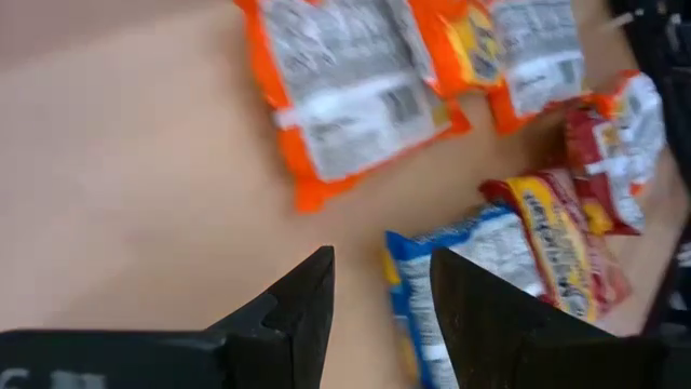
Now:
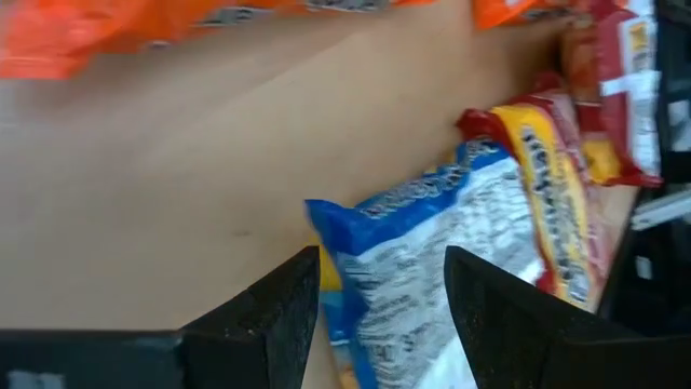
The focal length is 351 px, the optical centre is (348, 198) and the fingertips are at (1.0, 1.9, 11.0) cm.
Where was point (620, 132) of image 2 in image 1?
[606, 198]
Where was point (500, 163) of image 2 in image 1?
[505, 216]
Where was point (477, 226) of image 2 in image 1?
[487, 254]
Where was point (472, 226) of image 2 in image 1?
[483, 254]
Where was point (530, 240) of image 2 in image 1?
[531, 268]
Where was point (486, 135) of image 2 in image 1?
[498, 196]
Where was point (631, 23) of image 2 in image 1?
[601, 126]
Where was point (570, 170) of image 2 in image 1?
[567, 220]
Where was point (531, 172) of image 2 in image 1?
[531, 219]
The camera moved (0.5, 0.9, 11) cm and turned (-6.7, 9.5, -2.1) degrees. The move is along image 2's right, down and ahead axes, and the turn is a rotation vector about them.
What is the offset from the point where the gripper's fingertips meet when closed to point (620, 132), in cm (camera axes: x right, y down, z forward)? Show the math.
Same point in image 1: (606, 198)
Lens distortion: small
With the camera's turn undone = (606, 198) rotated by (6.7, -9.5, 2.1) degrees = (527, 166)
Disparity in x = 527 - 620 = -93 px
Pixels from centre = 527 - 348 = 179 px
Depth = (focal length × move right - pixels from centre × move ahead) / disparity = (351 × 0.5 - 179 × 11) / (-93) = (175.5 - 1969) / (-93) = -1793.5 / (-93) = 19.3 cm
Right of the camera ≈ 15.2 cm
Down from the camera ≈ -3.7 cm
Offset = (right, down, depth) - fingertips = (15.2, -3.7, 19.3) - (1.0, 1.9, 11.0) = (14.2, -5.6, 8.3) cm
Between the fingers? no
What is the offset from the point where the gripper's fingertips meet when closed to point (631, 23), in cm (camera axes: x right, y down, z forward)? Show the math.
Same point in image 1: (601, 126)
Lens distortion: small
With the camera's turn undone = (601, 126) rotated by (6.7, -9.5, 2.1) degrees = (530, 99)
Disparity in x = 530 - 631 = -101 px
Pixels from centre = 530 - 348 = 182 px
Depth = (focal length × move right - pixels from centre × move ahead) / disparity = (351 × 0.5 - 182 × 11) / (-101) = (175.5 - 2002) / (-101) = -1826.5 / (-101) = 18.1 cm
Right of the camera ≈ 14.8 cm
Down from the camera ≈ -9.2 cm
Offset = (right, down, depth) - fingertips = (14.8, -9.2, 18.1) - (1.0, 1.9, 11.0) = (13.8, -11.1, 7.1) cm
Between the fingers? no
